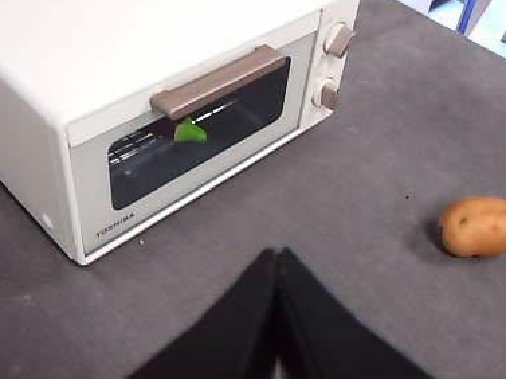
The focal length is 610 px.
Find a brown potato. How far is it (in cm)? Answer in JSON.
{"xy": [482, 226], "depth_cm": 62.0}
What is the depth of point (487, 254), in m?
0.638
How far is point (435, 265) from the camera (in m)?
0.639
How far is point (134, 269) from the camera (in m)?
0.593
